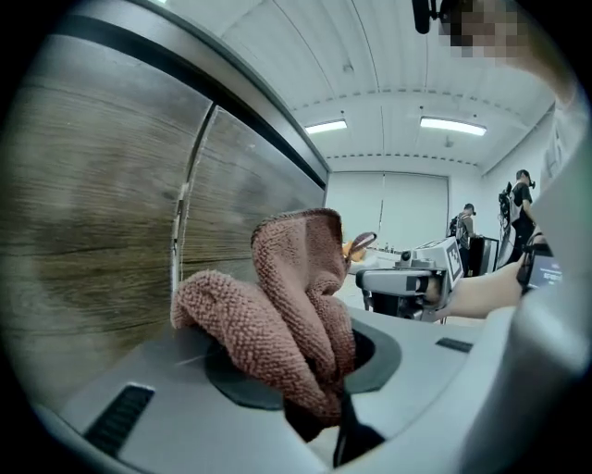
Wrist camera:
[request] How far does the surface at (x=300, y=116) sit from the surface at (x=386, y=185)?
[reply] 2.71 m
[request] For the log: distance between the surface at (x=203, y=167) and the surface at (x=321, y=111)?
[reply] 3.08 m
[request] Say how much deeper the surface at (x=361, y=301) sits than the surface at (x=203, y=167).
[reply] 1.05 m
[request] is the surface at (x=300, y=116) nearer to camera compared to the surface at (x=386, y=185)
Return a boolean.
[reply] true
